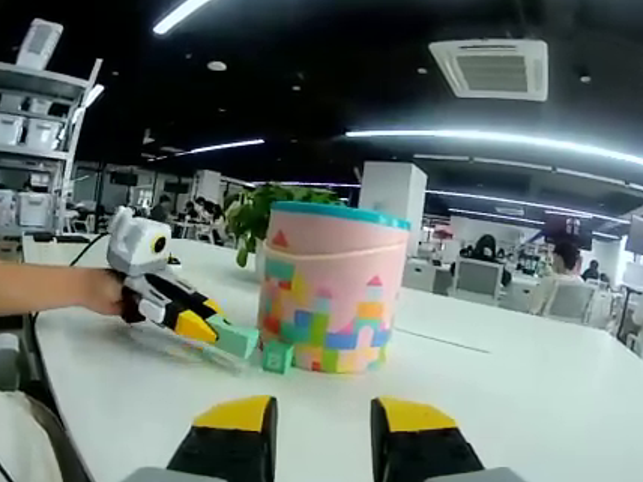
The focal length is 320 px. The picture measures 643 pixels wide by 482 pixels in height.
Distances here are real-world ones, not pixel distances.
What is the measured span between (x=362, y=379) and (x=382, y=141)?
5.032m

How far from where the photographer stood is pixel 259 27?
2.409 meters

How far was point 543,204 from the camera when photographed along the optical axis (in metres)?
4.823

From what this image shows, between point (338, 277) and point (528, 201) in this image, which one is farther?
point (528, 201)

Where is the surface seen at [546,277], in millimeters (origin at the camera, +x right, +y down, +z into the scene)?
(1832, 267, 2083)

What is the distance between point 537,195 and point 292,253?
6.107 metres

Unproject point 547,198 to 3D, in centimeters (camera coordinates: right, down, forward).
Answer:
(424.0, -83.9, 477.7)

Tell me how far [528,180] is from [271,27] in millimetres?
5000

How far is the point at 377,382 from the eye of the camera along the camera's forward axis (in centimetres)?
35.6

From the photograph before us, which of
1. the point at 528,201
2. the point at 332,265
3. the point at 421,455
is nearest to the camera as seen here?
the point at 421,455

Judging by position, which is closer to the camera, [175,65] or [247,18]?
[247,18]

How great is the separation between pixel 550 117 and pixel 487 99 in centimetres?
83.7

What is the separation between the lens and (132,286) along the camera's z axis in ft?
1.061

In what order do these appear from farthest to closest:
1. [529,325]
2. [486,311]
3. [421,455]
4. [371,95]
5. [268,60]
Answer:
1. [371,95]
2. [268,60]
3. [486,311]
4. [529,325]
5. [421,455]

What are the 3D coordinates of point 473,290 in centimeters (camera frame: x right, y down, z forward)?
(134.7, 42.3, 252.9)

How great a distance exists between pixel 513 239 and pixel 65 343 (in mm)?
6030

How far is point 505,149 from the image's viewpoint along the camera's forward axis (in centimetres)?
415.9

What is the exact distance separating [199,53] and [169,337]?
349.8 cm

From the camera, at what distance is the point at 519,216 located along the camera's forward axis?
16.506ft

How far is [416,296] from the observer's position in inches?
42.14

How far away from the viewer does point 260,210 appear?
822mm

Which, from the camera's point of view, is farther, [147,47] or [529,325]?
[147,47]

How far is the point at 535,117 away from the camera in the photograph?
284.8 cm
